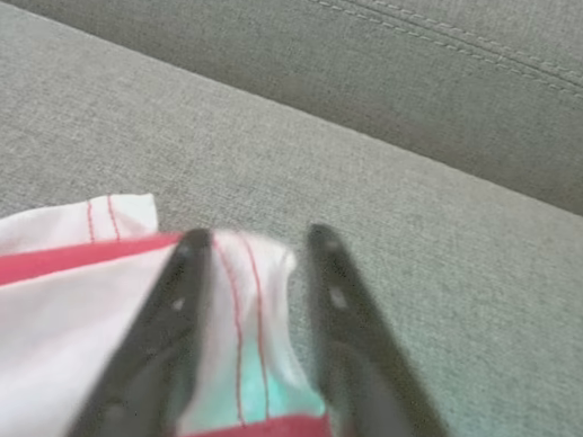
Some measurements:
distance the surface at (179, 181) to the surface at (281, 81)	15.5cm
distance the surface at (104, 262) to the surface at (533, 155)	25.1cm
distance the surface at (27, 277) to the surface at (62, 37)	9.3cm
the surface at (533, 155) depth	30.0cm
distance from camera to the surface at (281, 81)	29.2cm
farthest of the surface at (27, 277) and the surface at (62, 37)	the surface at (62, 37)
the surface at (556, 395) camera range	14.9cm
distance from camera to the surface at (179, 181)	15.2cm
